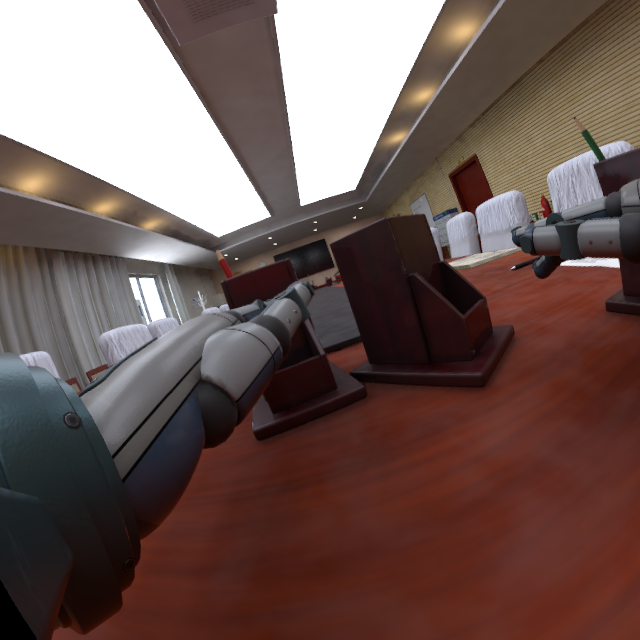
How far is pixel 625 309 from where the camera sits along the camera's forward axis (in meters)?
0.146

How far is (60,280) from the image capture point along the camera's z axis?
8.922 ft

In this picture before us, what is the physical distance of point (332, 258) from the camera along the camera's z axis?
33.449 ft

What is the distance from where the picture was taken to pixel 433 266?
237 mm

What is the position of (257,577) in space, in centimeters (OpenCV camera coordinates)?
(-2.5, 10.5, 8.2)

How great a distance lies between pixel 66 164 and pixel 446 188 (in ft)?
20.814

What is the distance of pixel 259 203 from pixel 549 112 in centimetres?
526.5

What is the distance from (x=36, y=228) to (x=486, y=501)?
12.681 ft

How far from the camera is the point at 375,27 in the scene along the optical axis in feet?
4.917

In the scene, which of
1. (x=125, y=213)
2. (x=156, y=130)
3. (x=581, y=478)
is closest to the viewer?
(x=581, y=478)

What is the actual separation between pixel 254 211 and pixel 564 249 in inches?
251.86

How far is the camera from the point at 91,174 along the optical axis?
2088 millimetres

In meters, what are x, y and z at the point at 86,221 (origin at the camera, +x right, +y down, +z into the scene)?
(-2.825, -1.192, 2.541)

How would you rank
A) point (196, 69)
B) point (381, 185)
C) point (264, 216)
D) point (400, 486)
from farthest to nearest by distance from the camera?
point (264, 216) > point (381, 185) > point (196, 69) > point (400, 486)

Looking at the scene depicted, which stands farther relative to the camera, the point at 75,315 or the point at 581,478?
the point at 75,315

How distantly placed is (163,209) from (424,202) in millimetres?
5857

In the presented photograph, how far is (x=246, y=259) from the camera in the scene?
1011.3 centimetres

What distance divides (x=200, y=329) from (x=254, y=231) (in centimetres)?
799.7

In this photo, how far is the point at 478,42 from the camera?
1465mm

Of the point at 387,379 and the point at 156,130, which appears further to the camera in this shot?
the point at 156,130

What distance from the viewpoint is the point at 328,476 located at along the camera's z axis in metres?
0.143

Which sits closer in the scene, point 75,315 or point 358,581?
point 358,581

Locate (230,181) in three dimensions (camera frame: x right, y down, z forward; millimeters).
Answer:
(-1377, -2131, 3942)
